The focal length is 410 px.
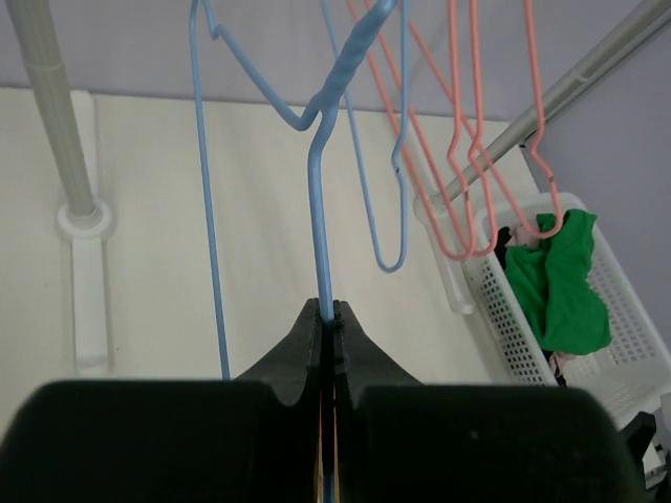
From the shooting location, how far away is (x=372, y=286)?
1.994 feet

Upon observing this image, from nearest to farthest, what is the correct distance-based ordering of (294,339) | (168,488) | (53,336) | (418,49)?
(168,488) < (294,339) < (53,336) < (418,49)

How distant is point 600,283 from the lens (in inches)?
27.40

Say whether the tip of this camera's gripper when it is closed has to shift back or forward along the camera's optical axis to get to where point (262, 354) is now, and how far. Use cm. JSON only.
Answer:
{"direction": "forward", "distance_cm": 36.0}

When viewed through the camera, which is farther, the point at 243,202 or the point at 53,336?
the point at 243,202

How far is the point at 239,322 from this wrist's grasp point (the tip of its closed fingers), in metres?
0.390

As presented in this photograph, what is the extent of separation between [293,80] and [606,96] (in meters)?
0.615

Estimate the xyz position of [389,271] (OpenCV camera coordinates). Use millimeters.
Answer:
(78, 25, 611)

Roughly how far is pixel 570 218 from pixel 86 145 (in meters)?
0.695

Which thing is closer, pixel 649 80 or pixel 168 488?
pixel 168 488

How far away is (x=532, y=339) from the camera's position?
546mm

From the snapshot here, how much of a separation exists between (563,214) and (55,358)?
30.10 inches

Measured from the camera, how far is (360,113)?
0.741m

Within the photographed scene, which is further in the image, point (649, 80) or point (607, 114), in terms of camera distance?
point (607, 114)

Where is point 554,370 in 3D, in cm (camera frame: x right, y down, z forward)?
(33.3, 17.7, 62.2)

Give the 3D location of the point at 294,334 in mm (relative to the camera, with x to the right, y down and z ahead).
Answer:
(-11, 21, 107)

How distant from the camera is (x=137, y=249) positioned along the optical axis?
0.503m

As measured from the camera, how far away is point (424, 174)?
71.5cm

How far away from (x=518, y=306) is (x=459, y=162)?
1.125ft

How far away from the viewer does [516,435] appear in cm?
3.2

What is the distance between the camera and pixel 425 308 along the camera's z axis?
627mm

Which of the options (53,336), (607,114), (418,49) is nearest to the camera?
(53,336)

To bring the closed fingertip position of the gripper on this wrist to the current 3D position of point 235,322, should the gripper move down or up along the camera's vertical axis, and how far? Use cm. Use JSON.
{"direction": "down", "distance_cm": 6.5}

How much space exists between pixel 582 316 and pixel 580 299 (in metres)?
0.025

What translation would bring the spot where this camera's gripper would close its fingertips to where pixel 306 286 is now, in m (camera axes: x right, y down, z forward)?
(-0.040, 0.024, 0.419)

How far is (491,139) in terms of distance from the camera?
33.70 inches

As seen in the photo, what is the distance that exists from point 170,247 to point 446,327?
41.3 centimetres
